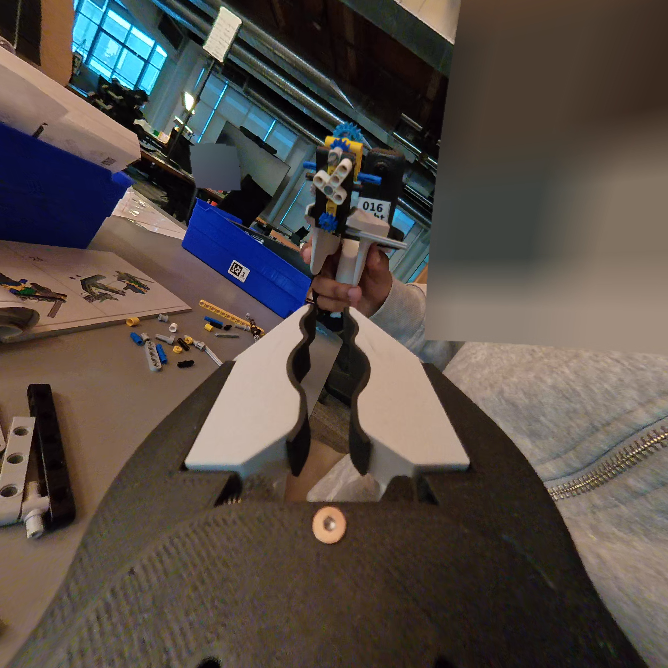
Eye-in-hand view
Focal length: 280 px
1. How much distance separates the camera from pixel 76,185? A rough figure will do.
Around 0.27 meters
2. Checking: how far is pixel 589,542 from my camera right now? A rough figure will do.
Around 0.14 meters
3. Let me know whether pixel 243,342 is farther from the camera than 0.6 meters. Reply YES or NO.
NO
